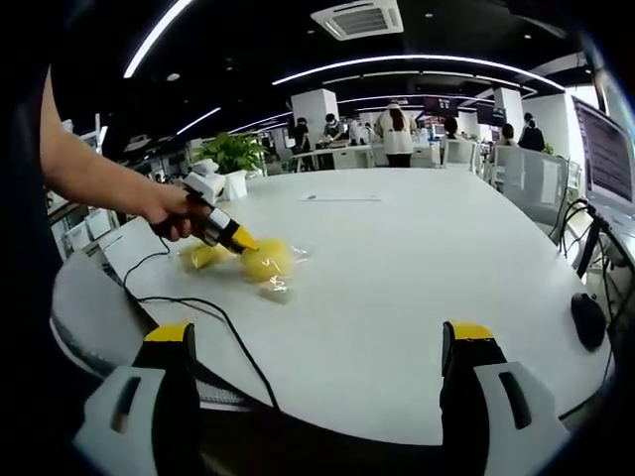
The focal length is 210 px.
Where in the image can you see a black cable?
(236, 336)

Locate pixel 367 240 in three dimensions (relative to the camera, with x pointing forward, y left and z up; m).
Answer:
(0.401, -0.095, -0.011)

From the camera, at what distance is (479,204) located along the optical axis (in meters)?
0.506

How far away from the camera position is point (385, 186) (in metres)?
0.767

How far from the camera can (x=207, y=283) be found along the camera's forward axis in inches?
12.88

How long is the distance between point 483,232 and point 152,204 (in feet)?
2.057

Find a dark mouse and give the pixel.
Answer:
(587,319)

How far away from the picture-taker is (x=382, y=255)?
13.52 inches

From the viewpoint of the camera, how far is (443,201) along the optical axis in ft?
1.831

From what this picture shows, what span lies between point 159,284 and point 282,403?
36.2 cm

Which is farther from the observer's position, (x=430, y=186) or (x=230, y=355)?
(x=430, y=186)

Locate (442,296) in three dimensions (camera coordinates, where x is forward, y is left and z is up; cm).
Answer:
(22.5, -15.6, -7.8)

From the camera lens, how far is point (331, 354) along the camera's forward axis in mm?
182

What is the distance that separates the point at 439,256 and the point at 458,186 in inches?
23.20

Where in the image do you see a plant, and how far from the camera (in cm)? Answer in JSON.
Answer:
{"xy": [233, 153], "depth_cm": 84.6}

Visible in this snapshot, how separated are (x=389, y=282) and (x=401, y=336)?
0.098m

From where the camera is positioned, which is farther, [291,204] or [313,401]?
[291,204]

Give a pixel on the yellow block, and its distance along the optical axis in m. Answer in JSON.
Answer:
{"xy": [265, 260], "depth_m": 0.312}

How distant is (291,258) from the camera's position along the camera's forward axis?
0.344m

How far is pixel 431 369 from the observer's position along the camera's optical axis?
14.0 centimetres

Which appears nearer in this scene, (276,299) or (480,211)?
(276,299)
